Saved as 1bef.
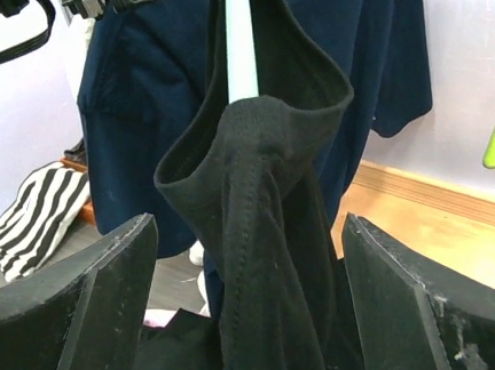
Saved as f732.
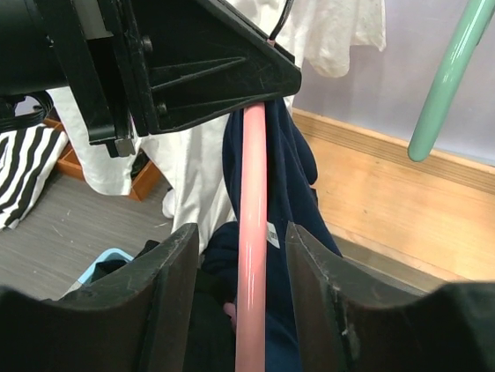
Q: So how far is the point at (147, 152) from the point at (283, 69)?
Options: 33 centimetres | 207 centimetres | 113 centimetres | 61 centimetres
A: 33 centimetres
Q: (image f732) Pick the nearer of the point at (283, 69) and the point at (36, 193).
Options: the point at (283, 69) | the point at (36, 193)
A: the point at (283, 69)
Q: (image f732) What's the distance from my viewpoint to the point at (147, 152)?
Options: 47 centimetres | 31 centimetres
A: 47 centimetres
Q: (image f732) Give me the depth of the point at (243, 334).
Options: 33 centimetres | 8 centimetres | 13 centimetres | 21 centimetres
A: 13 centimetres
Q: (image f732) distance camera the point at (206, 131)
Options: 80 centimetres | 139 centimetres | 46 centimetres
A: 46 centimetres
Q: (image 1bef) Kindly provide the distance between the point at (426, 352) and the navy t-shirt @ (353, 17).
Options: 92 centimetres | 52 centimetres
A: 52 centimetres
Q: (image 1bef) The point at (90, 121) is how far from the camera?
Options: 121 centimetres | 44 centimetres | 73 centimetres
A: 44 centimetres
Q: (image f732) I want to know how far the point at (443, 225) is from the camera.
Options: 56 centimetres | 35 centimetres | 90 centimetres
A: 56 centimetres
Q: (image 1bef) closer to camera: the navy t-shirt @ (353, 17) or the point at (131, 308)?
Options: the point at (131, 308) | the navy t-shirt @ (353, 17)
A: the point at (131, 308)
